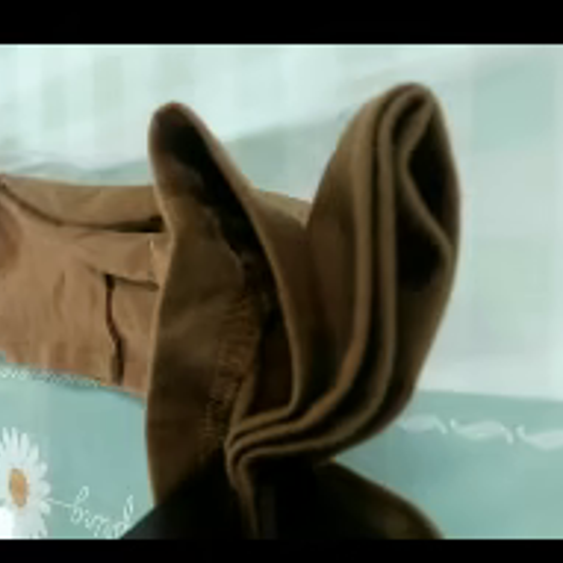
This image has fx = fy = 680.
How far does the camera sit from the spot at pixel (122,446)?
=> ~52.7 centimetres
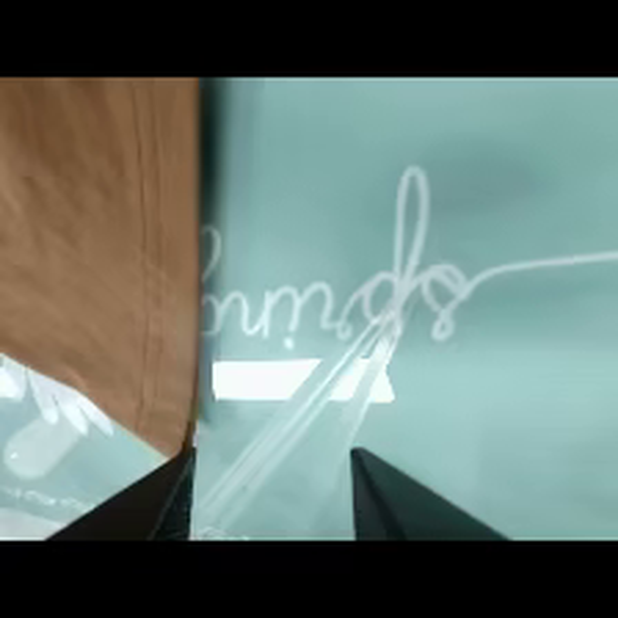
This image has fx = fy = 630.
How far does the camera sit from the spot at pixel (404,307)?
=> ~17.5 centimetres
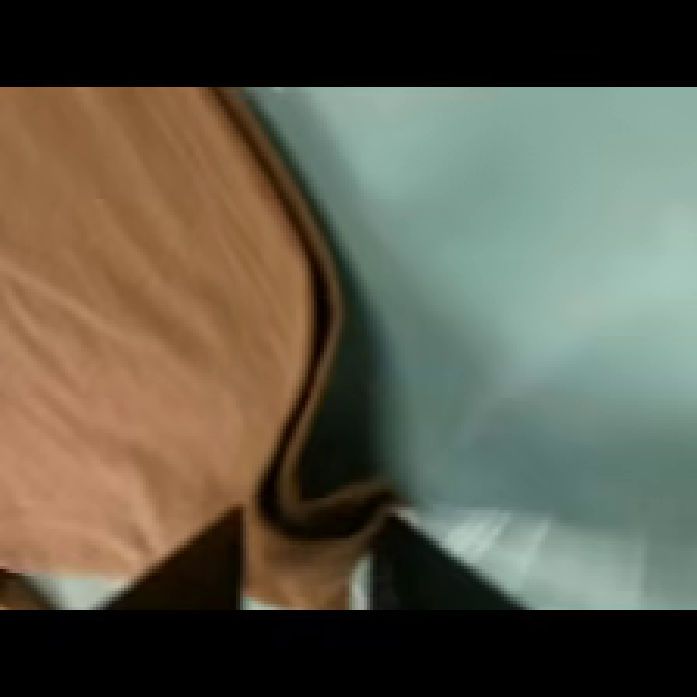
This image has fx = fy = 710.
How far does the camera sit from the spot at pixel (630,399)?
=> ~12.5 centimetres
